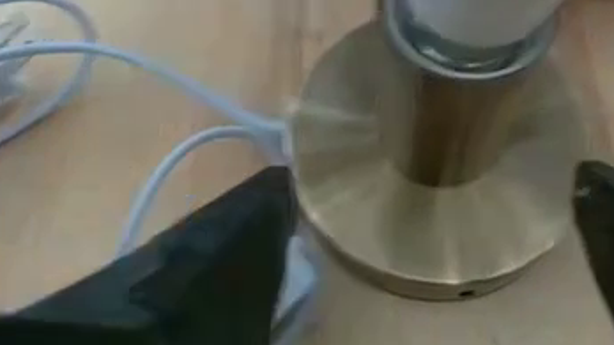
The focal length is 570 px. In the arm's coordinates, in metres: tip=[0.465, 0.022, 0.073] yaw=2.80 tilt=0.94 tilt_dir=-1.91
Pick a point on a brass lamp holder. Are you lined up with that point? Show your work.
Brass lamp holder: at (441, 140)
Spot straight below the gripper: (425, 278)
Error right in the image: about 0.003 m
Error up in the image: about 0.023 m
Image right, in the arm's axes = (cos(yaw), sin(yaw)) = (cos(2.80), sin(2.80)) = (-0.942, 0.335)
Image up, in the arm's axes = (-sin(yaw), cos(yaw)) = (-0.335, -0.942)
Move = error right * image right + error up * image up = 0.003 * (-0.942, 0.335) + 0.023 * (-0.335, -0.942) = (-0.011, -0.021) m
Target = tip + move = (0.465, 0.022) + (-0.011, -0.021) = (0.454, 0.001) m
Length of the move = sqrt((-0.011)^2 + (-0.021)^2) = 0.024 m
Lined up (within 0.02 m)? 0.024 >= 0.02, so no
